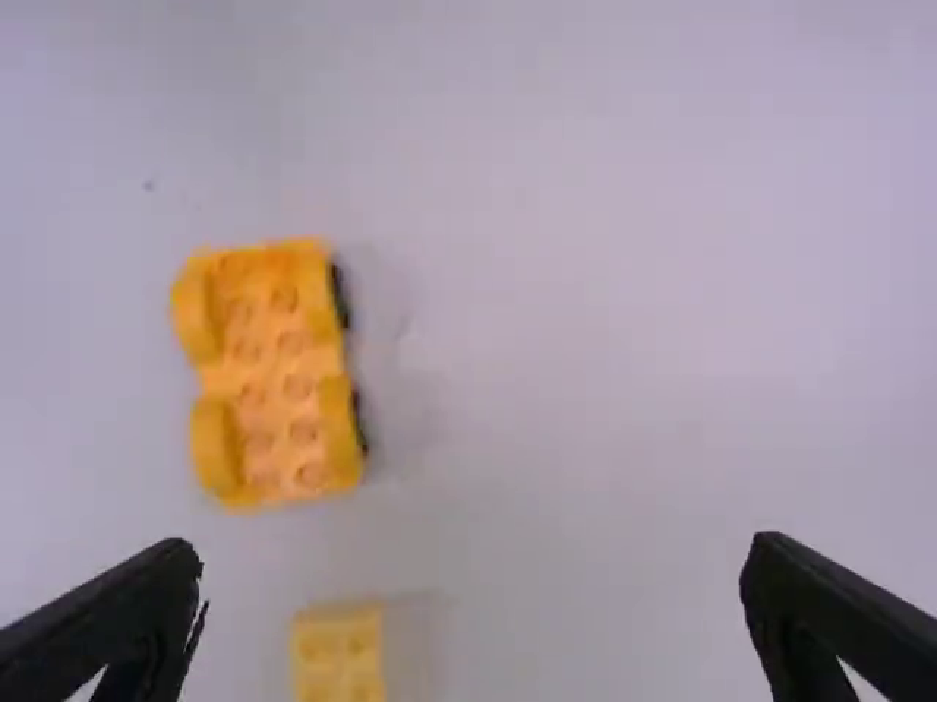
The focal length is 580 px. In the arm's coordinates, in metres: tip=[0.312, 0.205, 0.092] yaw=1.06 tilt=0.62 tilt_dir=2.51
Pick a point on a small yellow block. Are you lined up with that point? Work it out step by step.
Small yellow block: pixel (337, 642)
Spot straight below the gripper: (447, 502)
Offset right in the picture ≈ -0.037 m
Offset up in the picture ≈ -0.044 m
Picture right, in the arm's axes = (cos(yaw), sin(yaw)) = (cos(1.06), sin(1.06)) = (0.489, 0.872)
Picture up, in the arm's axes = (-sin(yaw), cos(yaw)) = (-0.872, 0.489)
Move = offset right × picture right + offset up × picture up = -0.037 × (0.489, 0.872) + (-0.044) × (-0.872, 0.489) = (0.020, -0.054) m
Target = tip + move = (0.312, 0.205) + (0.020, -0.054) = (0.332, 0.151) m
Length of the move = √(0.020² + (-0.054)²) = 0.058 m
Lined up (within 0.02 m)? 0.058 ≥ 0.02, so no
